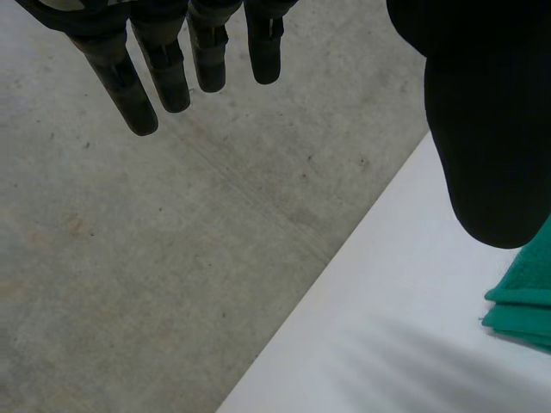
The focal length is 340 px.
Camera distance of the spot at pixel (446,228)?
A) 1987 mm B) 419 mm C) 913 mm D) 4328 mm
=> B
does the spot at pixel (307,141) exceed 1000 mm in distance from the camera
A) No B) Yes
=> A
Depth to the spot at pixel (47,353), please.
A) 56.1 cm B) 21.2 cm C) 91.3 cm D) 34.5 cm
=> A
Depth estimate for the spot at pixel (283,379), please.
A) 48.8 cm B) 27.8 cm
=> A
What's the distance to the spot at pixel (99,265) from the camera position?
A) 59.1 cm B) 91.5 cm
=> A
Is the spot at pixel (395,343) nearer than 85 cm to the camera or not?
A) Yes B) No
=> A
